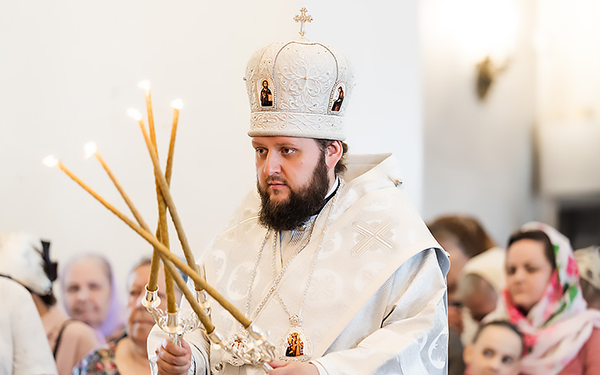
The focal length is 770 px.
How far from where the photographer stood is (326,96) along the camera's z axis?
3017 mm

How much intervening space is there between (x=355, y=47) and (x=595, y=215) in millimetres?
1758

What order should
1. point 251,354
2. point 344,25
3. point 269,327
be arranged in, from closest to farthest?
point 251,354, point 269,327, point 344,25

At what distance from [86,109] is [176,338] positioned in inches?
127

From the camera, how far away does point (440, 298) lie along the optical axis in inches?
107

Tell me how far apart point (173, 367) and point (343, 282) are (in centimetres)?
72

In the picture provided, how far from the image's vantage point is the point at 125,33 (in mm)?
5281

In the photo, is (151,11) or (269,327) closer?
(269,327)

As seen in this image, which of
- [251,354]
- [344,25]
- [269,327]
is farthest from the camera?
[344,25]

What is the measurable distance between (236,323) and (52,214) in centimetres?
287

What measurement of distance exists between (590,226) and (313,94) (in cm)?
225

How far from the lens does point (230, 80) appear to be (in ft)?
16.8

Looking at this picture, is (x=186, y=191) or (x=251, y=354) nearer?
(x=251, y=354)

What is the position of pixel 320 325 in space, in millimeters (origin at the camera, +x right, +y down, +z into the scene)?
(75, 500, 2802)

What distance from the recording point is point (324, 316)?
2819 millimetres

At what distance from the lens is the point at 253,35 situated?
5.02 metres

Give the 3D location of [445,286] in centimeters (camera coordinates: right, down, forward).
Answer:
(52, 36, 279)

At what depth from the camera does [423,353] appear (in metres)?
2.69

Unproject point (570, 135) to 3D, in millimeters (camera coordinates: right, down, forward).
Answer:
(1618, -311, 4617)

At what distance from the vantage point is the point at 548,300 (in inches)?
177

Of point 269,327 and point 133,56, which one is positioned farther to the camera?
point 133,56

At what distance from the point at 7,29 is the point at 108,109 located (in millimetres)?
909

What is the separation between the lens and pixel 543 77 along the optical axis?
4739mm
